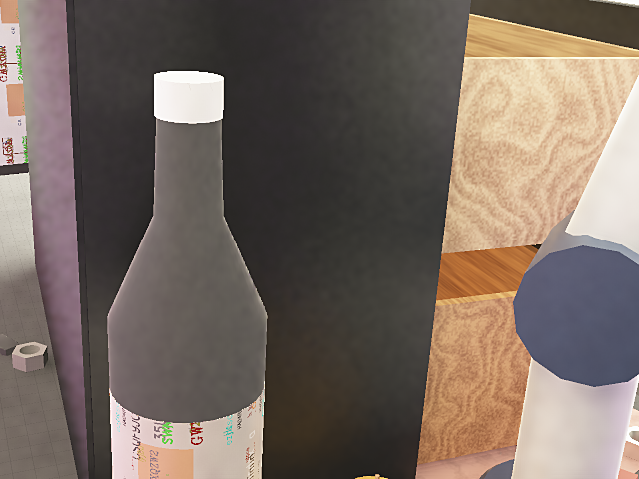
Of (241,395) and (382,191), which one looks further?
(382,191)

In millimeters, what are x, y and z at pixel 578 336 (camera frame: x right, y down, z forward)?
(137, 52, 442)

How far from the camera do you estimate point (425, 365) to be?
55.8cm

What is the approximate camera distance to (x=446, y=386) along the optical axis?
1.924 feet

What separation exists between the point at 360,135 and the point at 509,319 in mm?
192

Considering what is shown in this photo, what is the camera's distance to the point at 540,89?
0.529 metres

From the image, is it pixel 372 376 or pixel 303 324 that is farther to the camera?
pixel 372 376

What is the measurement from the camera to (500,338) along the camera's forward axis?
58.9 cm

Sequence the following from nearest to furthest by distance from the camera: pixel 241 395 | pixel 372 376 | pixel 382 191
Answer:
1. pixel 241 395
2. pixel 382 191
3. pixel 372 376

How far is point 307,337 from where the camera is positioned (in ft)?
1.688

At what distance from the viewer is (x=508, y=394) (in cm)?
61.1

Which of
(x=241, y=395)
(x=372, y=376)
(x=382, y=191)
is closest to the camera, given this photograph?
(x=241, y=395)

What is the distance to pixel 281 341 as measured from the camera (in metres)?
0.509

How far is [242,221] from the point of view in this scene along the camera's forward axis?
1.545ft

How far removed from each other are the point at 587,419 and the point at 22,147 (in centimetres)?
69.0

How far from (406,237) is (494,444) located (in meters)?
0.204

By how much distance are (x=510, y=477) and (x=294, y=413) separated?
14.9 centimetres

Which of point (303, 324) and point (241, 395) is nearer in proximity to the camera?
point (241, 395)

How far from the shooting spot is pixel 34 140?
29.06 inches

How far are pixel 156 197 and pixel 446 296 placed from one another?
0.472m

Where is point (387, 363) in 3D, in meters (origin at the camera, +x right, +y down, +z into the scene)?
(0.045, 0.081, 0.545)

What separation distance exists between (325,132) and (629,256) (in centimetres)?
17.5

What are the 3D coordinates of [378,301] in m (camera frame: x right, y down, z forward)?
(0.037, 0.039, 0.525)
